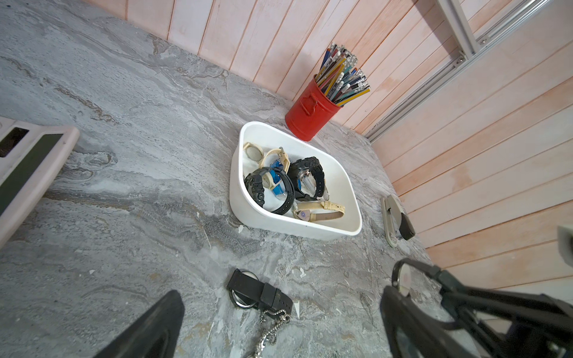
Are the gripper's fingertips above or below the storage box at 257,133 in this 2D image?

Below

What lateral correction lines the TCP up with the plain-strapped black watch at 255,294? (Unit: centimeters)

3.0 centimeters to the left

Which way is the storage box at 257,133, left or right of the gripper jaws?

Left

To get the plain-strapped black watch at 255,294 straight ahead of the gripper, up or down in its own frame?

Down

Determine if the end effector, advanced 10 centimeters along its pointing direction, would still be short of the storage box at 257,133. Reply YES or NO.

YES

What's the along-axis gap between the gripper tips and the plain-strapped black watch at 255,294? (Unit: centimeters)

Approx. 9.3 centimeters

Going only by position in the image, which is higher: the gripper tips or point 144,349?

The gripper tips

